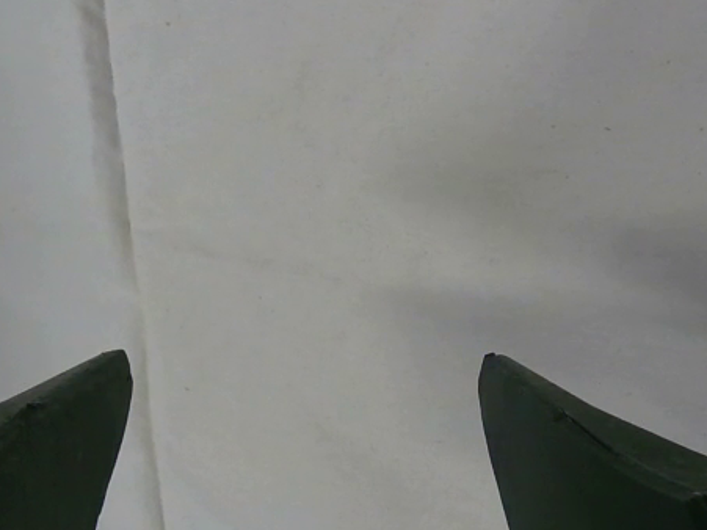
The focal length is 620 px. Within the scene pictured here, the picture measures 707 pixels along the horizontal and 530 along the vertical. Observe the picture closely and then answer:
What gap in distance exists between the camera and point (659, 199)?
0.175 meters

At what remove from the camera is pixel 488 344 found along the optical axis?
20.7 centimetres

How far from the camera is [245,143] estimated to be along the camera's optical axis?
230mm

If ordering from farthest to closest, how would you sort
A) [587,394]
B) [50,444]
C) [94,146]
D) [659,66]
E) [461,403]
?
[94,146] → [461,403] → [587,394] → [659,66] → [50,444]

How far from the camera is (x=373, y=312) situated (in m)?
0.223

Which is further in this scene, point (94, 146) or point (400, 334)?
point (94, 146)

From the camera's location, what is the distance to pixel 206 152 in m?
0.239

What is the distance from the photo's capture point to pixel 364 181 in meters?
0.212

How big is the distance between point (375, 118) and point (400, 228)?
0.037 m

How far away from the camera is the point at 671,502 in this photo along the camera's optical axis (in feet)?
0.221

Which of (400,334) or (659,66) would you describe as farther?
(400,334)

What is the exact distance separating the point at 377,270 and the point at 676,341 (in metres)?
0.095

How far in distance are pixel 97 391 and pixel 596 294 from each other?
0.142m

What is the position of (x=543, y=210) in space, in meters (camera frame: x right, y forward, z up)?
(0.057, 0.189, 0.016)

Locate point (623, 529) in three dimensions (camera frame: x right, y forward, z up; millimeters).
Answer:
(34, 78, -34)

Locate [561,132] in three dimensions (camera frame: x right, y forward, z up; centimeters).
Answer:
(6.0, 18.1, 3.8)

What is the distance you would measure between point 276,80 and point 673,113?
125 millimetres

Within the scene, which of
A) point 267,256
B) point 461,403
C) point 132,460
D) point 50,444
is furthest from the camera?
point 132,460

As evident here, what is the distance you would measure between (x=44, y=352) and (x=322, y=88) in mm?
214

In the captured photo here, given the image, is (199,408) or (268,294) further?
(199,408)

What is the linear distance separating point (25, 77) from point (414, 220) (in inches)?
7.60

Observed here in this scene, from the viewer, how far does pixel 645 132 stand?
0.565 feet

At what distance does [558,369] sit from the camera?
0.651 feet
